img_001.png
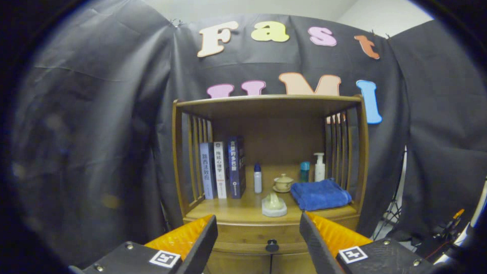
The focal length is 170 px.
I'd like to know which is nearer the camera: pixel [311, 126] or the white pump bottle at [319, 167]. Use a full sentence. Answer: Comparing pixel [311, 126] and the white pump bottle at [319, 167], the smaller distance from the camera belongs to the white pump bottle at [319, 167].
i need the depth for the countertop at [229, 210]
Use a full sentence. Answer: In this image, the depth of the countertop at [229, 210] is roughly 48.8 centimeters.
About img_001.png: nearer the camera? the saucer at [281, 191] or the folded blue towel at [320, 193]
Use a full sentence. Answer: Of the two, the saucer at [281, 191] and the folded blue towel at [320, 193], the one nearest the camera is the folded blue towel.
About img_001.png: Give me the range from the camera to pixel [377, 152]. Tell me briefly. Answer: From the lens, pixel [377, 152] is about 72.2 centimeters away.
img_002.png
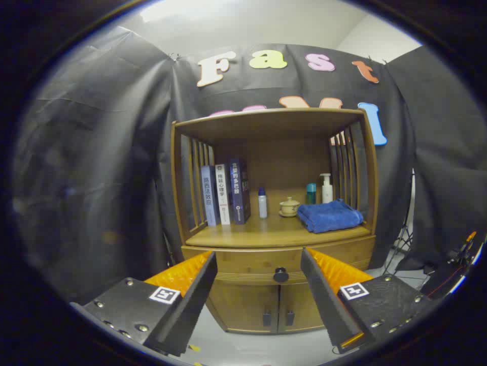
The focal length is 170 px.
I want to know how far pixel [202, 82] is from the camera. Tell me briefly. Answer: The scene depth at pixel [202, 82] is 82.4 centimeters.
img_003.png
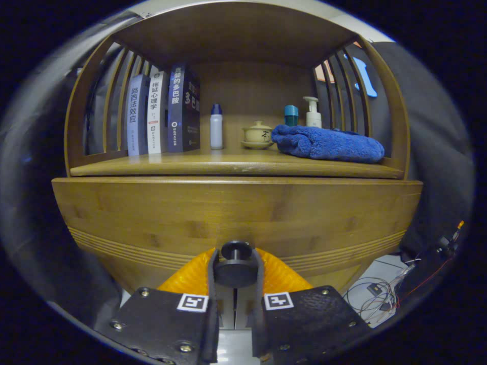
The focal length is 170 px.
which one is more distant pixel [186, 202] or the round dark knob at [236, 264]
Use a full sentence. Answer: Between pixel [186, 202] and the round dark knob at [236, 264], the object deeper in the scene is pixel [186, 202].
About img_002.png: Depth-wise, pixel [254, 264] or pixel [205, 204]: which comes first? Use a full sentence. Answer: Between pixel [254, 264] and pixel [205, 204], the lens is nearest to pixel [254, 264].
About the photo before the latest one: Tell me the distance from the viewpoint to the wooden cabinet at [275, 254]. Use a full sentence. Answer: The wooden cabinet at [275, 254] is at a depth of 37.6 centimeters.
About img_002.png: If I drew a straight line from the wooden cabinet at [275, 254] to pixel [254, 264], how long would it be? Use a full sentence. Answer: The Euclidean distance from the wooden cabinet at [275, 254] to pixel [254, 264] measures 6.8 centimeters.
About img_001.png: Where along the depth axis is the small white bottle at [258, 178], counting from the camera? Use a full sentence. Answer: Along the camera's viewing axis, the small white bottle at [258, 178] is 66.1 centimeters out.
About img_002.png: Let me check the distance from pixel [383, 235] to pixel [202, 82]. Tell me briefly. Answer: The 3D distance between pixel [383, 235] and pixel [202, 82] comes to 156.2 centimeters.
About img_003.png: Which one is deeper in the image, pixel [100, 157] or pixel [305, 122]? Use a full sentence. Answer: Of pixel [305, 122] and pixel [100, 157], the one with the larger depth is pixel [305, 122].
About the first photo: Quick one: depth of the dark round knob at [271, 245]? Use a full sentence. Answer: From the lens, the dark round knob at [271, 245] is about 36.1 centimeters away.
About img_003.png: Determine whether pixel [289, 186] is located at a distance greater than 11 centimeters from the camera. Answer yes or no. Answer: yes
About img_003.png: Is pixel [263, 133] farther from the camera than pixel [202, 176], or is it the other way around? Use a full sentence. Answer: When pixel [263, 133] and pixel [202, 176] are compared by camera distance, the farther is pixel [263, 133].
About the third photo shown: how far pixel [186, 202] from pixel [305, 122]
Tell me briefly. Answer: The straight-line distance between pixel [186, 202] and pixel [305, 122] is 49.2 centimeters.
